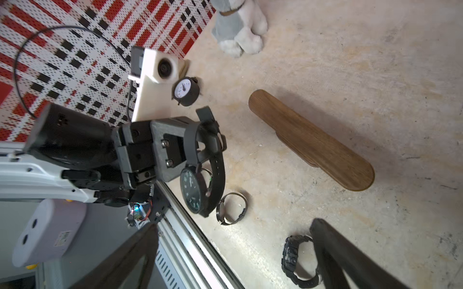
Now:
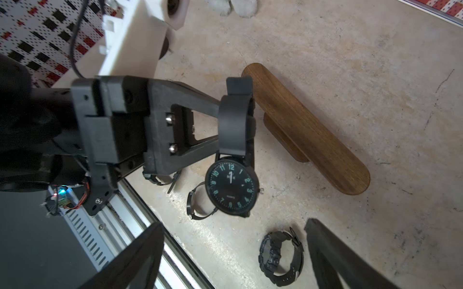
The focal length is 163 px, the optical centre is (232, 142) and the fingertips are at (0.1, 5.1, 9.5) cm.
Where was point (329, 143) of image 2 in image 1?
[327, 144]
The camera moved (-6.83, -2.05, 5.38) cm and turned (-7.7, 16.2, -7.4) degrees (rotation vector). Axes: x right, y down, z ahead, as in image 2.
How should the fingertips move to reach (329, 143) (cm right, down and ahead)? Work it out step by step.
Same point in image 1: (327, 144)
Lens distortion: small
Corrected for the turn = (327, 144) rotated by (7.7, -16.2, 7.4) degrees = (273, 131)
Disparity in x = 273 - 329 = -56 px
Pixels from centre = 273 - 232 = 41 px
Depth = (focal length * move right - pixels from centre * move ahead) / disparity = (163 * (-6.83) - 41 * 5.38) / (-56) = (-1113.29 - 220.58) / (-56) = -1333.87 / (-56) = 23.8 cm
Right of the camera = (x - centre x) * depth / focal length = (329 - 232) * 23.8 / 163 = 14.2 cm
Down from the camera = (y - centre y) * depth / focal length = (143 - 142) * 23.8 / 163 = 0.1 cm
Offset = (right, down, depth) - fingertips = (14.2, 0.1, 23.8) - (0.1, 5.1, 9.5) = (14.1, -5.0, 14.3) cm
Is that point where the fingertips would close? no
